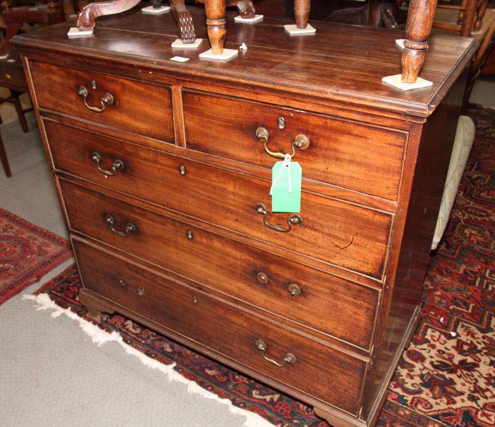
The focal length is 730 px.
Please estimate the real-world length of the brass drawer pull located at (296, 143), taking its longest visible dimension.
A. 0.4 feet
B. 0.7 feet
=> A
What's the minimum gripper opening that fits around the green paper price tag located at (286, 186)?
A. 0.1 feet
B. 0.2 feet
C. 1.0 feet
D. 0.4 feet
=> B
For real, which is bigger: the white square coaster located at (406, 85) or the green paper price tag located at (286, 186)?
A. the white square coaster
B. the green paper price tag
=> B
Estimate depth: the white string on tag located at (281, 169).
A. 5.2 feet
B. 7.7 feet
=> A
